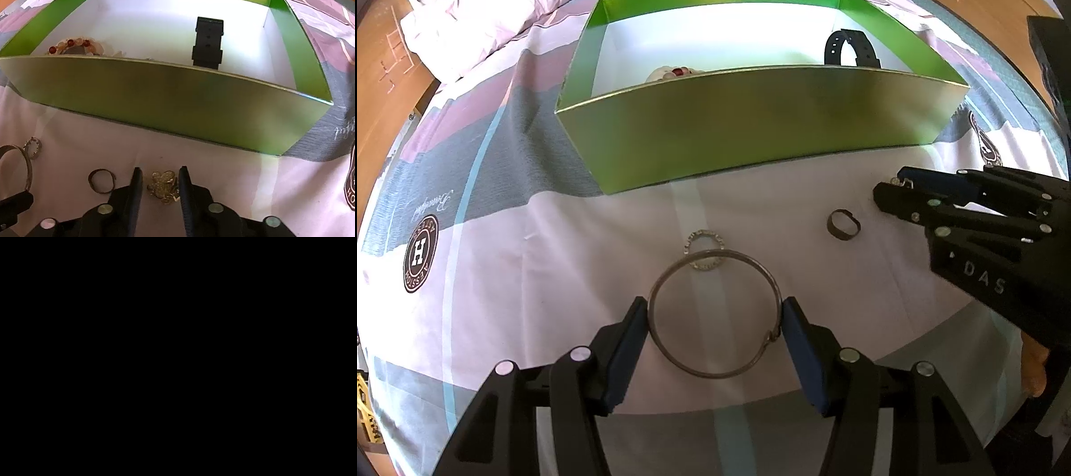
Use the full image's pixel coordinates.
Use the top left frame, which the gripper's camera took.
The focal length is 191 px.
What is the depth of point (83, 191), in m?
0.131
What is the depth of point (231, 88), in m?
0.090
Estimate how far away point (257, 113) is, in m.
0.099
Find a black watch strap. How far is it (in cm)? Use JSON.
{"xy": [207, 46], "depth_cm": 12.3}
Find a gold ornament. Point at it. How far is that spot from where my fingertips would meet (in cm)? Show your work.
Where the fingertips would meet: at (161, 177), depth ≈ 12.9 cm
Gold ornament: at (163, 186), depth ≈ 12.5 cm
Ahead = object depth - fingertip depth = 12.5 - 12.9 = -0.4 cm
Right of the fingertips ≈ 0.1 cm
Down from the fingertips ≈ 0.5 cm
Straight-line distance = √(ahead² + right² + down²) = √((-0.4)² + 0.1² + 0.5²) = 0.6 cm
